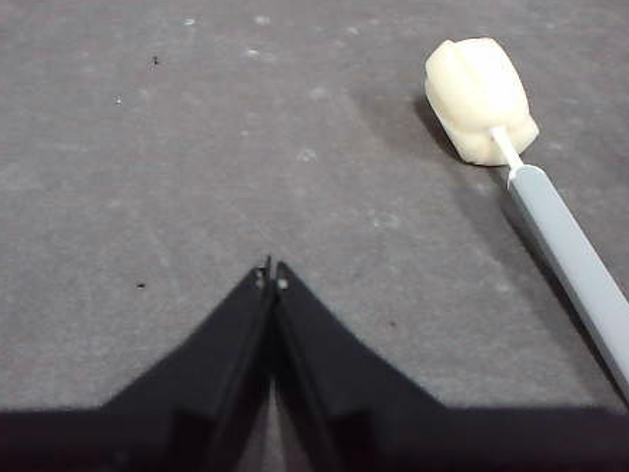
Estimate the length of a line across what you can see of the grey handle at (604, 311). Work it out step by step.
Actual size ≈ 2.0 cm
Endpoints: (585, 324), (625, 298)
Apparent size = sqrt((625 - 585)^2 + (324 - 298)^2) = 48 px
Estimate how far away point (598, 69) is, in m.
0.504
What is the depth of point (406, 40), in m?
0.543
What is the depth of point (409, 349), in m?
0.268
